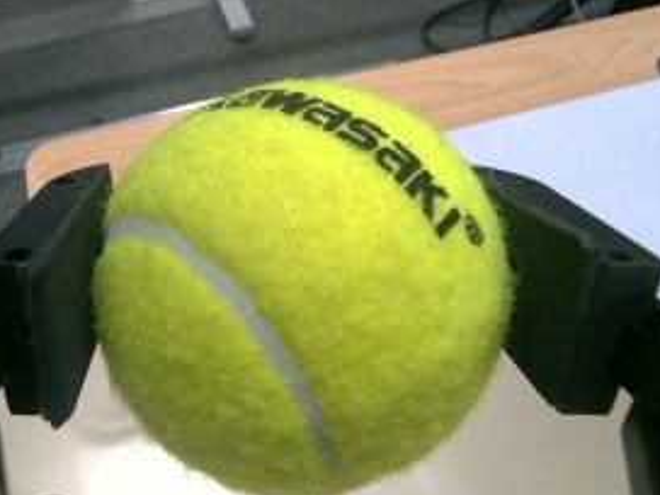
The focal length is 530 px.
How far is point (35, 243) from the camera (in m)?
0.08
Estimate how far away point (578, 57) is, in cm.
45.7
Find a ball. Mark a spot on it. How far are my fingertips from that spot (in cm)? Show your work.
Where the fingertips would meet: at (277, 224), depth ≈ 10.8 cm
Ball: at (304, 285), depth ≈ 5.5 cm
Ahead = object depth - fingertip depth = 5.5 - 10.8 = -5.3 cm
Right of the fingertips ≈ 0.1 cm
Down from the fingertips ≈ 0.9 cm
Distance = sqrt(ahead^2 + right^2 + down^2) = sqrt((-5.3)^2 + 0.1^2 + 0.9^2) = 5.4 cm
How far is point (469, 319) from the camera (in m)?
0.06
